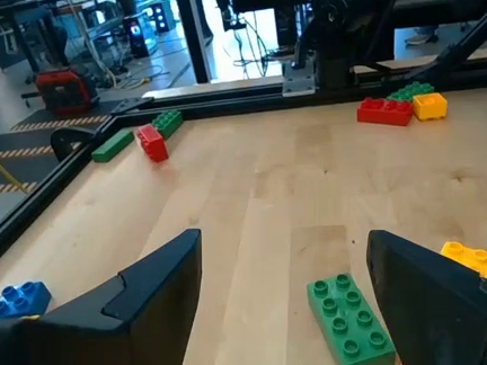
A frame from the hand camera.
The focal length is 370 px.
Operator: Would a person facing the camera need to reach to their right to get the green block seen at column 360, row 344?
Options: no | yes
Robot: no
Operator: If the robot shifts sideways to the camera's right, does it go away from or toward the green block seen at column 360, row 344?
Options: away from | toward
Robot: toward
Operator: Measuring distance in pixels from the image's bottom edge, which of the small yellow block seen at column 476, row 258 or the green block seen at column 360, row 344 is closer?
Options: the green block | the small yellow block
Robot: the green block
